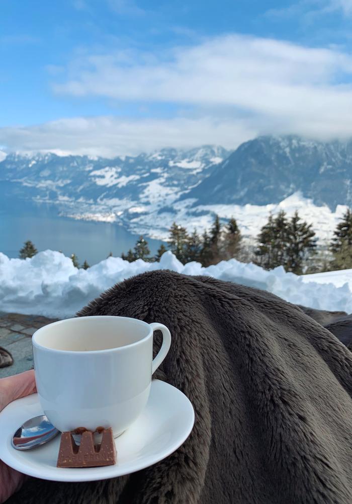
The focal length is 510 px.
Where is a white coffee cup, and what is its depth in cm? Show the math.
Location: (95, 370)
Edges: (38, 392), (170, 341)
Span in the image = √((170 - 38)² + (392 - 341)²) = 142 px
Actual span ≈ 10.3 cm
Distance = focal length × actual span / span in the image = 510 × 10.3 / 142 = 37.0 cm
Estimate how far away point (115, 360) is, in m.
0.368
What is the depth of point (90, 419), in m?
0.371
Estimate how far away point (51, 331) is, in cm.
40.4
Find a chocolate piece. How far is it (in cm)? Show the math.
Location: (87, 450)
Edges: (58, 453), (115, 447)
Span in the image = √((115 - 58)² + (453 - 447)²) = 57 px
Actual span ≈ 3.8 cm
Distance = focal length × actual span / span in the image = 510 × 3.8 / 57 = 34.0 cm
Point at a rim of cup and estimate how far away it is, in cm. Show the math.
Location: (90, 351)
Edges: (31, 339), (152, 331)
Span in the image = √((152 - 31)² + (339 - 331)²) = 121 px
Actual span ≈ 9.1 cm
Distance = focal length × actual span / span in the image = 510 × 9.1 / 121 = 38.4 cm
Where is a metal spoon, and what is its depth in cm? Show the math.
Location: (33, 433)
Edges: (11, 443), (53, 425)
Span in the image = √((53 - 11)² + (443 - 425)²) = 46 px
Actual span ≈ 3.3 cm
Distance = focal length × actual span / span in the image = 510 × 3.3 / 46 = 36.6 cm
